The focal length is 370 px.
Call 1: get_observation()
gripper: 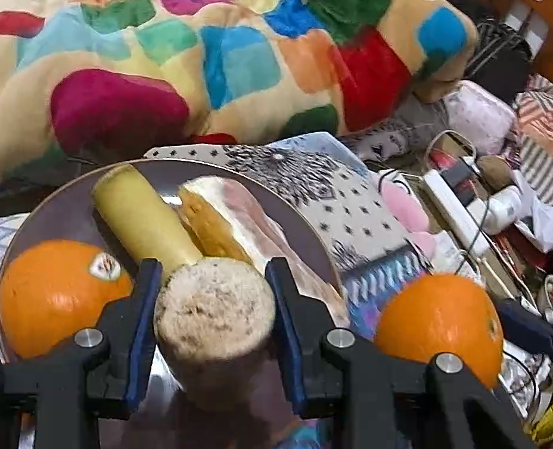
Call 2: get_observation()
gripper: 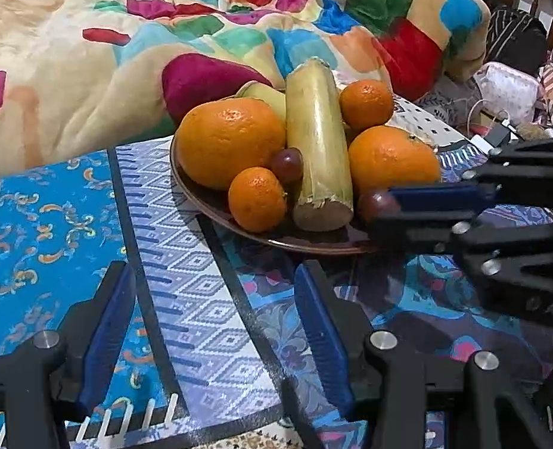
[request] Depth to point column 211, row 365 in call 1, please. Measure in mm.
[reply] 97 millimetres
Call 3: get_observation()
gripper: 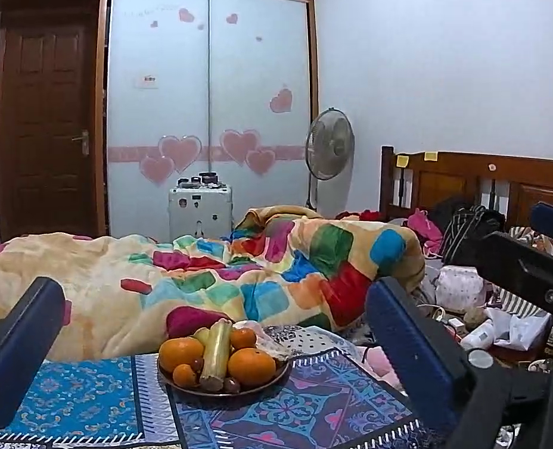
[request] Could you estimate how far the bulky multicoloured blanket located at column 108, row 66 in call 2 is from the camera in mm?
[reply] 427 millimetres
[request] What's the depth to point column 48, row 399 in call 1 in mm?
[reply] 58 millimetres
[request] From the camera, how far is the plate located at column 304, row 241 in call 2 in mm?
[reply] 197 millimetres
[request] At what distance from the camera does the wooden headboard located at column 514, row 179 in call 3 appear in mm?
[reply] 1262 millimetres
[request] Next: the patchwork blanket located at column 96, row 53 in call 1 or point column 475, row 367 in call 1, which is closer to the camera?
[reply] point column 475, row 367 in call 1
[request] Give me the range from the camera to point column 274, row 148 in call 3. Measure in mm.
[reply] 2525 millimetres
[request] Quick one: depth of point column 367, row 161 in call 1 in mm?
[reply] 635 millimetres
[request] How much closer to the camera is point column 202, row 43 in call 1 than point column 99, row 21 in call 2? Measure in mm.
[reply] 125 millimetres
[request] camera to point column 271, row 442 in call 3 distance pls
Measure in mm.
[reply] 369 millimetres
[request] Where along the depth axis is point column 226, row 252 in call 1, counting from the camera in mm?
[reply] 171 millimetres
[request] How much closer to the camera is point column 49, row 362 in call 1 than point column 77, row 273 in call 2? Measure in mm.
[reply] 111 millimetres
